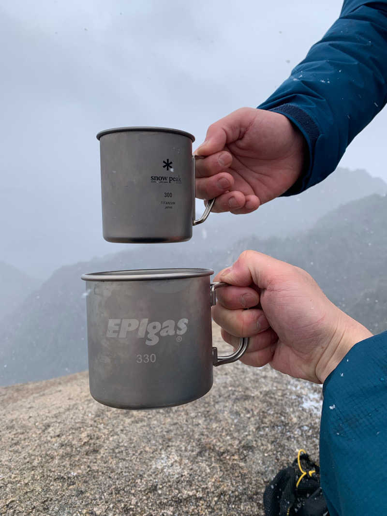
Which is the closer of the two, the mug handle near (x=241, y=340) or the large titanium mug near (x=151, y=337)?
Pretty sure it's the large titanium mug.
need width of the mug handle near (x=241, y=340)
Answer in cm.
I'd estimate 2.4 centimetres.
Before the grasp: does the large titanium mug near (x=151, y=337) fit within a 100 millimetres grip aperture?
yes
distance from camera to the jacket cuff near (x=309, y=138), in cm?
45.2 centimetres from the camera.
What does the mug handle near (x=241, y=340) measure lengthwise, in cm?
5.3 centimetres end to end.
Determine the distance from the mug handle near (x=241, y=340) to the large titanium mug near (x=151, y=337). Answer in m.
Just about 0.098 metres.
